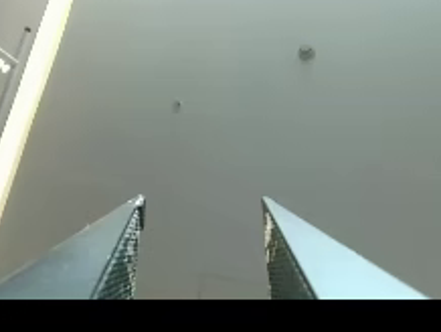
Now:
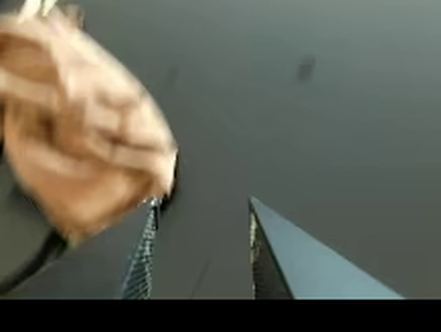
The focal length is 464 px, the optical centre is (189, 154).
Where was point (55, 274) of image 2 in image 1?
on the gripper
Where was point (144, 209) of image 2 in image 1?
on the gripper
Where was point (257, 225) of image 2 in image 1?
on the gripper
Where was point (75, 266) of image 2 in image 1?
on the gripper
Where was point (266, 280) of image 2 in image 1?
on the gripper
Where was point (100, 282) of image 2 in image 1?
on the gripper
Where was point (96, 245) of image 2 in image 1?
on the gripper
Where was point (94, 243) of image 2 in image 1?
on the gripper
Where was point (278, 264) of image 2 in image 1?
on the gripper
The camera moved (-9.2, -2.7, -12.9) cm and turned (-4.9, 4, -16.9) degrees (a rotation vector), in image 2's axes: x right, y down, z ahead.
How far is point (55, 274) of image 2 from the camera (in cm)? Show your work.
Match in image 1: it moves with the camera, so can't triangulate
Depth by eye ≈ 10.7 cm
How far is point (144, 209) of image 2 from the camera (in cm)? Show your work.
Match in image 1: it moves with the camera, so can't triangulate
Depth by eye ≈ 15.3 cm
